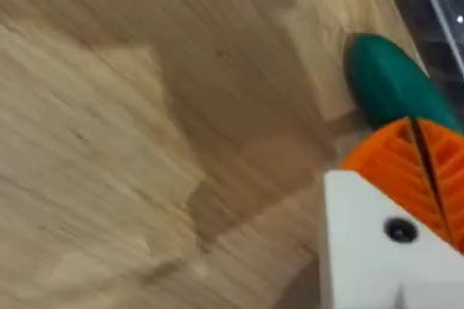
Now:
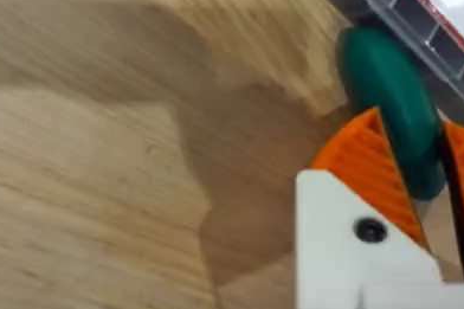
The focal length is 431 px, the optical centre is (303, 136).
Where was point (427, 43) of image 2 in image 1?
out of view
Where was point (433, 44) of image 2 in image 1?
out of view
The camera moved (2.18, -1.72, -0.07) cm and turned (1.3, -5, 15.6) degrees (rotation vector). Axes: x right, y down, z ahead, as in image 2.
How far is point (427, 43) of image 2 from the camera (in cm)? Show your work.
In image 1: out of view, so can't triangulate
Depth ≈ 18.9 cm
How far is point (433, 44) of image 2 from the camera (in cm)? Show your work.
In image 1: out of view, so can't triangulate
Depth ≈ 19.0 cm
